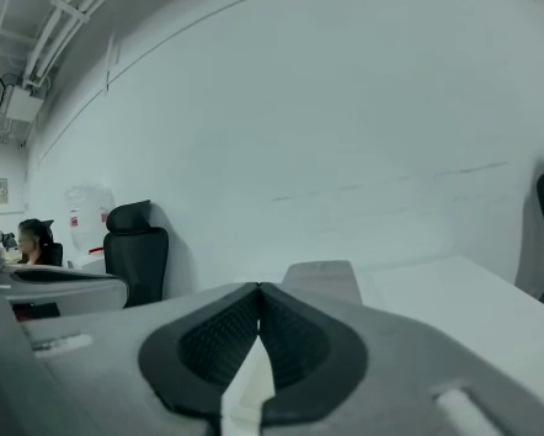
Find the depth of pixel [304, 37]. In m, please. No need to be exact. 0.58 m.
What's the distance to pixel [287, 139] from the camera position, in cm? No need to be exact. 68 cm.
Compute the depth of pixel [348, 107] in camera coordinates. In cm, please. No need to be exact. 60 cm.
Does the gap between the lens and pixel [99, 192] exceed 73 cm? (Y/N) Y.
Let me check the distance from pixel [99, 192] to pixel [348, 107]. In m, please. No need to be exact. 1.50 m.
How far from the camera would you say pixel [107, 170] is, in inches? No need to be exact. 39 in.
